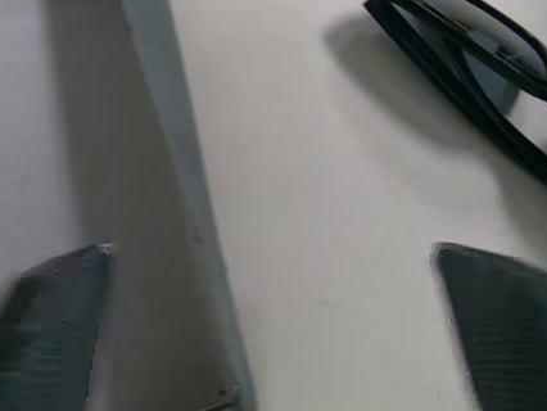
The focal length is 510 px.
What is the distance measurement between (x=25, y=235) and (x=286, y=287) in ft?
0.222

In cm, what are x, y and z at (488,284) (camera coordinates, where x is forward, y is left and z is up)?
(8.6, -3.5, -1.3)

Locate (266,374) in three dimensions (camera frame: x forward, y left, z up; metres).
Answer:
(0.123, 0.002, -0.041)

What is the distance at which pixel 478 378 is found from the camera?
3.38 inches

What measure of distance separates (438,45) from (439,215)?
57mm

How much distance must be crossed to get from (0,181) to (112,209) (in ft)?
0.097

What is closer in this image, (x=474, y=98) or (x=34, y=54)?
(x=34, y=54)

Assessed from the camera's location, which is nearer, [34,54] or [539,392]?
[539,392]

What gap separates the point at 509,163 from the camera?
6.60 inches

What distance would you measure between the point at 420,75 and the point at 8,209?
0.133 metres

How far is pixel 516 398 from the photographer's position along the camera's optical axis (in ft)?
0.245

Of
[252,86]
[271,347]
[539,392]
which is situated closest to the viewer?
[539,392]

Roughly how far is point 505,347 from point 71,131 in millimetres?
111

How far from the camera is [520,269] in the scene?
0.270 feet

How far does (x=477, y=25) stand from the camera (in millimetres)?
170

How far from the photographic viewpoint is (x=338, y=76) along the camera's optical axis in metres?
0.166

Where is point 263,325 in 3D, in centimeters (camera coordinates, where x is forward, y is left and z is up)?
(12.7, 0.3, -3.0)

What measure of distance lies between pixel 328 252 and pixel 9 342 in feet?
0.313

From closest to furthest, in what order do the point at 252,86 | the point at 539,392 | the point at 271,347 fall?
the point at 539,392
the point at 271,347
the point at 252,86

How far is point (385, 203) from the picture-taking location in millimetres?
153

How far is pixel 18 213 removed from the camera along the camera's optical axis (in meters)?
0.121

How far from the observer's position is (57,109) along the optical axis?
13.2 centimetres

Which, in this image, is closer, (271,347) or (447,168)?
(271,347)
